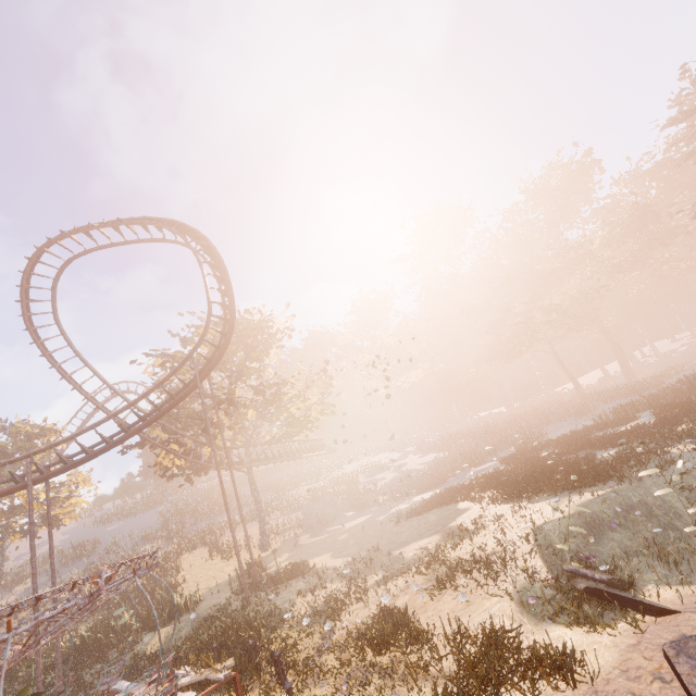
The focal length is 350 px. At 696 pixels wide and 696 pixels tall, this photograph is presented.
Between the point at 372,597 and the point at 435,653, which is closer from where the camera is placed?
the point at 435,653

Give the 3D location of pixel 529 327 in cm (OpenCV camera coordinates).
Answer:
(2506, -278, 4816)

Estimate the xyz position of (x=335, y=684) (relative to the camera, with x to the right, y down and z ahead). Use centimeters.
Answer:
(-27, 725, 750)

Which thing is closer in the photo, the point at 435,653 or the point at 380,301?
the point at 435,653

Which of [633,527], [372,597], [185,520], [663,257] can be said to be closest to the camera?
[633,527]

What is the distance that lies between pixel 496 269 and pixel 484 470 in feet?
128

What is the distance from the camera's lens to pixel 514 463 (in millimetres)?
23047

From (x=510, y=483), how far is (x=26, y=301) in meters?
29.5

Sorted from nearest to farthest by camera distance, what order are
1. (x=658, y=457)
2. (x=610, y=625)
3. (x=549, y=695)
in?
1. (x=549, y=695)
2. (x=610, y=625)
3. (x=658, y=457)

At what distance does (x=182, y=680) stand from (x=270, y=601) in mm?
5279

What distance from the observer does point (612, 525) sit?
376 inches

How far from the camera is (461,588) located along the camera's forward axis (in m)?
9.62

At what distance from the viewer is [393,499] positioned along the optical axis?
29625 millimetres

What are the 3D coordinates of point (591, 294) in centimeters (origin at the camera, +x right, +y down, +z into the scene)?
(3294, -729, 4716)

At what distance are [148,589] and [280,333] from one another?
22678mm

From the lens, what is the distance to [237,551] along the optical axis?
50.4ft

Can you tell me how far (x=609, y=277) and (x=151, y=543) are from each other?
67747 millimetres

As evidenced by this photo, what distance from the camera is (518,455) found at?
2606cm

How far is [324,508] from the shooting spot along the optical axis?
3309 centimetres

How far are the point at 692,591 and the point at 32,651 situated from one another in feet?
42.8

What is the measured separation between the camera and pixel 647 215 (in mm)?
45344

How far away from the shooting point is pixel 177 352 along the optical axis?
26.3m

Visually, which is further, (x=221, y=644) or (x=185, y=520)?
(x=185, y=520)
